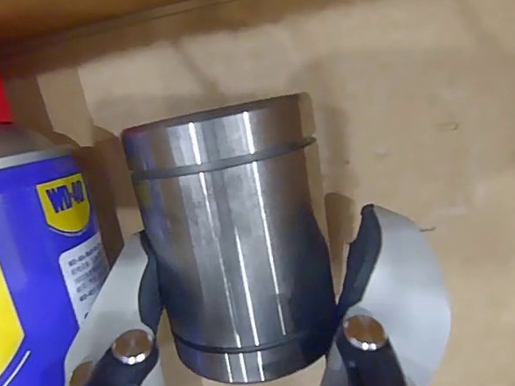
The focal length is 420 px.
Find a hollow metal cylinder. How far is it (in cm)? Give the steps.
Pixel: (222, 180)
Endpoints: (213, 109), (266, 380)
Size in pixels = √((266 − 213)² + (380 − 109)²) = 276 px
True size ≈ 6.6 cm
Depth = focal length × true size ÷ size in pixels = 420 × 6.6 ÷ 276 = 10.0 cm
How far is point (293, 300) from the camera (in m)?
0.103
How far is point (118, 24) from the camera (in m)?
0.133
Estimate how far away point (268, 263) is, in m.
0.099
